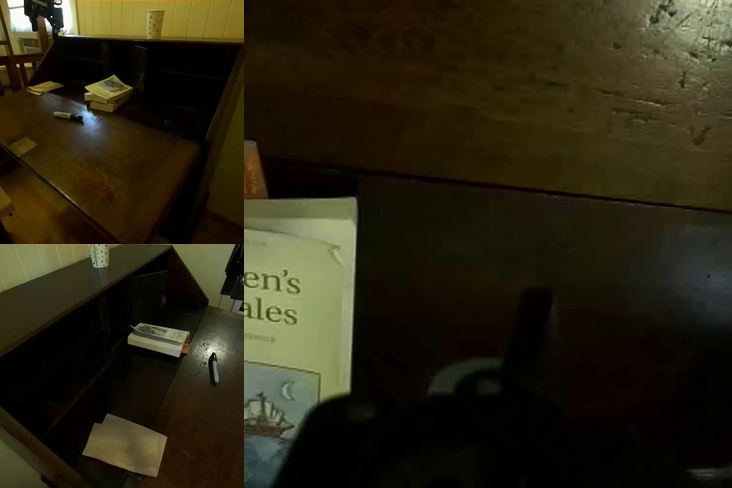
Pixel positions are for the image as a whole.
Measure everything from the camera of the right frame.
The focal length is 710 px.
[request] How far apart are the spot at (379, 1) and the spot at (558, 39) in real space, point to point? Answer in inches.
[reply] 3.7
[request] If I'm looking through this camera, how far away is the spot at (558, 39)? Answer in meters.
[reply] 0.387
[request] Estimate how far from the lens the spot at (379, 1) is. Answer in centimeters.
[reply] 37.2
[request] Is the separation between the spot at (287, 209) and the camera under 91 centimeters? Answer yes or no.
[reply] yes
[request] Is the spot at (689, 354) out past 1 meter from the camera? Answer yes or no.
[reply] no
